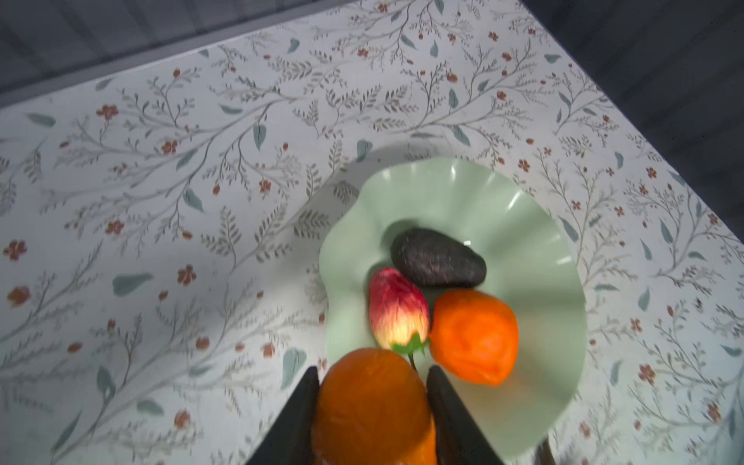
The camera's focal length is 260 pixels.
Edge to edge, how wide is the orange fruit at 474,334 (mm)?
63 mm.
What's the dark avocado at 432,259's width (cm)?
4.5 cm.
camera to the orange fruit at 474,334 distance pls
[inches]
7.7 in.
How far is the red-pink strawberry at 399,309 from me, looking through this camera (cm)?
21.2 cm.
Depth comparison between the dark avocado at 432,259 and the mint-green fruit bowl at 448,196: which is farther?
The mint-green fruit bowl.
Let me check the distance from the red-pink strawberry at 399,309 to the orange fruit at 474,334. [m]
0.058 m.
